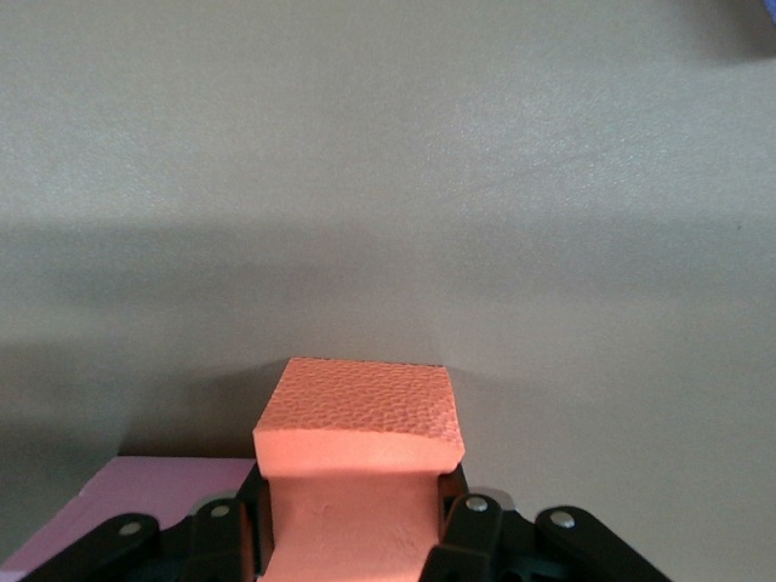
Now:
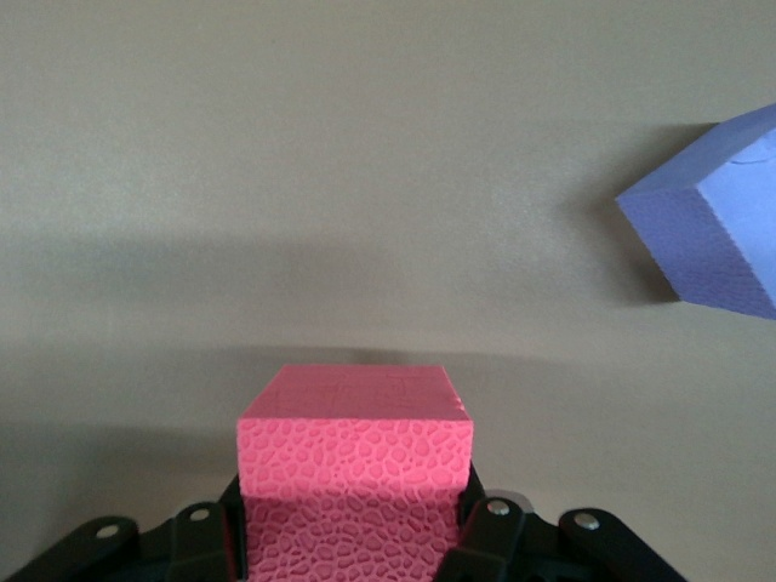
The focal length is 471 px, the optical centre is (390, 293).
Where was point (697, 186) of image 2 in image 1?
out of view
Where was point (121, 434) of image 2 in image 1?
[69, 280]
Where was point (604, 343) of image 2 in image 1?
[692, 116]
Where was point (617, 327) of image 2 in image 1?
[710, 92]
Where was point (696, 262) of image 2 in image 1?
out of view
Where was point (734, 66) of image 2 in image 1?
out of view
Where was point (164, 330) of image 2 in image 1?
[111, 131]
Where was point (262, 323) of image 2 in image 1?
[244, 112]
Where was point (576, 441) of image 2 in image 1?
[656, 252]
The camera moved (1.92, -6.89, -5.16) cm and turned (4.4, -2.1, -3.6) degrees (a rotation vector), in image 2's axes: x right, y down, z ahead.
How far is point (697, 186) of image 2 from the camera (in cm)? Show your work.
In image 1: out of view, so can't triangulate
Estimated depth: about 15.8 cm
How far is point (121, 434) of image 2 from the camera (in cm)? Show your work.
In image 1: (69, 280)
Lens distortion: small
With the camera's turn undone = (69, 280) rotated by (-4.4, 2.1, 3.6) degrees = (94, 297)
Shift in y = 297 - 434 = -137 px
Pixels from centre = 297 - 293 = 4 px
Depth = (focal length * move down - pixels from centre * move ahead) / shift = (471 * (-6.89) - 4 * (-5.16)) / (-137) = (-3245.19 - (-20.64)) / (-137) = -3224.55 / (-137) = 23.5 cm
